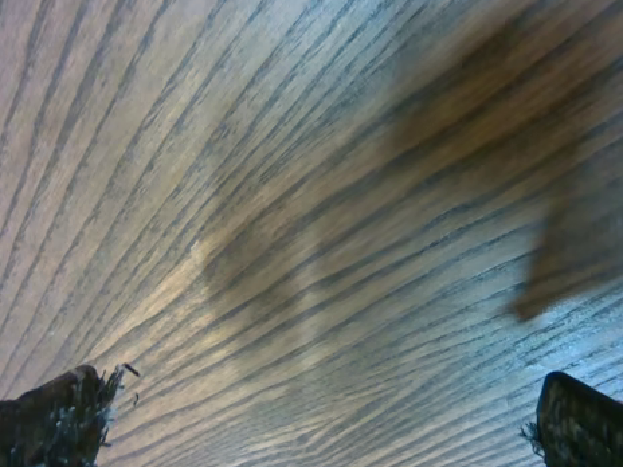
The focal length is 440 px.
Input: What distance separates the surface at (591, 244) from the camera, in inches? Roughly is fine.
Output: About 4in.
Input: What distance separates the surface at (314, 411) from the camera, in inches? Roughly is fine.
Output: About 6in.
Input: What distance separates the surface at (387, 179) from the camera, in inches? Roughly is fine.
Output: About 4in.
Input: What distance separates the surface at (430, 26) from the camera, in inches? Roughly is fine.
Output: About 3in.
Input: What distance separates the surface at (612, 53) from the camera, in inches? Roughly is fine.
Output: About 3in.
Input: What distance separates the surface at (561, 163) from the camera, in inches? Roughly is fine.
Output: About 4in.
